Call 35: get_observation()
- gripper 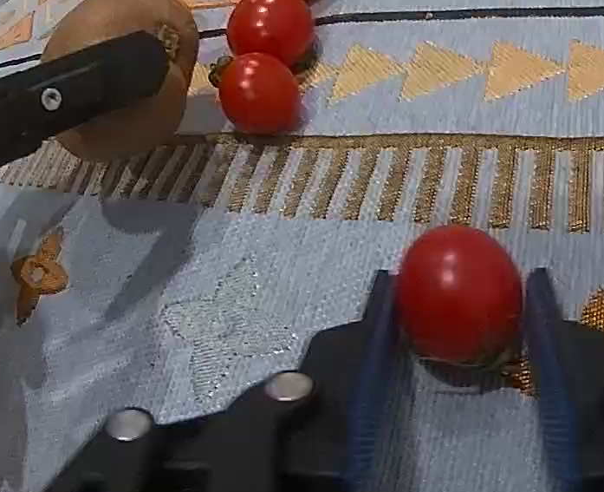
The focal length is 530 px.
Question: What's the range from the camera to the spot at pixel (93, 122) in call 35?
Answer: 15.1 centimeters.

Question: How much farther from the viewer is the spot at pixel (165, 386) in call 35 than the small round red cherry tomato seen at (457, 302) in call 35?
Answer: 4.7 centimeters.

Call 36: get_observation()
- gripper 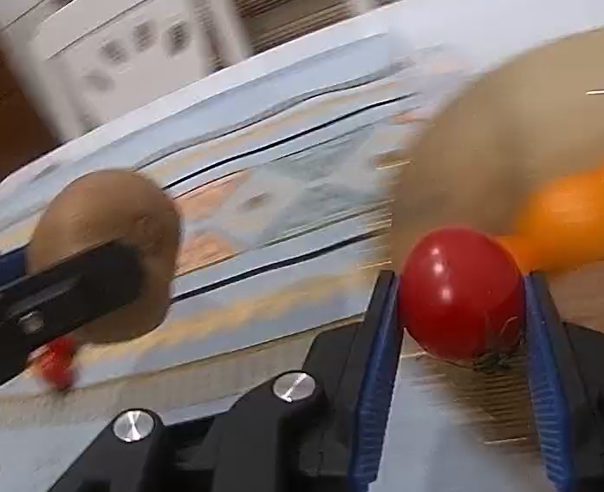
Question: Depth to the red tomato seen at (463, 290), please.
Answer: 10.6 centimeters.

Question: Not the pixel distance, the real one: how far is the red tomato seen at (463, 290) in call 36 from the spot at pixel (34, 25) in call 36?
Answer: 229.8 centimeters.

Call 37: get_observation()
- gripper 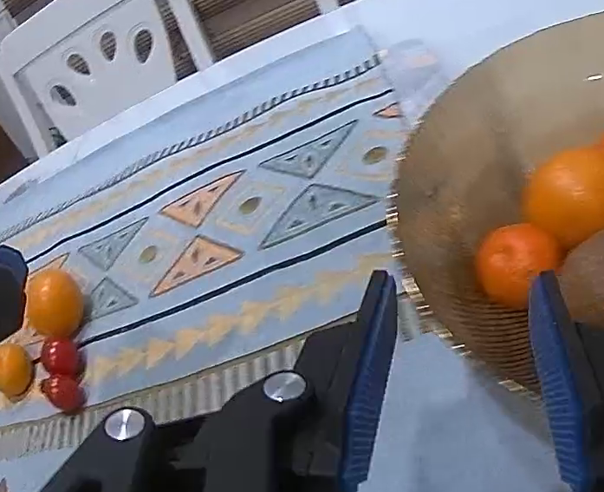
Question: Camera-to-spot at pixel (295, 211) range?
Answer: 37.7 centimeters.

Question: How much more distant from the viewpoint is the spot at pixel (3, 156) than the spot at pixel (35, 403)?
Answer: 146.1 centimeters.

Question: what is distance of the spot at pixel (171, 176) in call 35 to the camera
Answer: 19.5 centimeters.

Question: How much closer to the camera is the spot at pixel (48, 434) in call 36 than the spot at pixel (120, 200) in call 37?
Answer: 15.6 centimeters.

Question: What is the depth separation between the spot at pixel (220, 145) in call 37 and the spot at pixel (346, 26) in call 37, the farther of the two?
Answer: 10.1 centimeters.

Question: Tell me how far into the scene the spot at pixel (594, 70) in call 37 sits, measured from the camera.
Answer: 28.6 centimeters.

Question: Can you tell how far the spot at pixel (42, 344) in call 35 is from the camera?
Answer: 18.3 centimeters.

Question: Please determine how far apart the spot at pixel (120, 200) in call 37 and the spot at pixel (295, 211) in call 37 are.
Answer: 21.3 centimeters.

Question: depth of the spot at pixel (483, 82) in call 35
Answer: 15.7 centimeters.

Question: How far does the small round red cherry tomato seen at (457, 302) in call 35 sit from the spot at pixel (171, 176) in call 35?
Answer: 12.5 centimeters.

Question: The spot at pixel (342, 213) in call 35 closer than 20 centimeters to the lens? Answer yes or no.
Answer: Yes.

